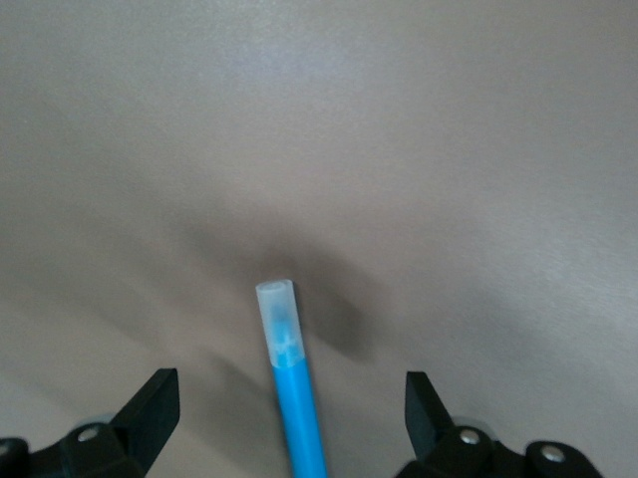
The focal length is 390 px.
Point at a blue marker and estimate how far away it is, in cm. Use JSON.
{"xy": [291, 383], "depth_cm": 16.8}
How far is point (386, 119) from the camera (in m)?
0.152
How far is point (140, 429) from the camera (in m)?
0.117
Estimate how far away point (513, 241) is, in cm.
15.9
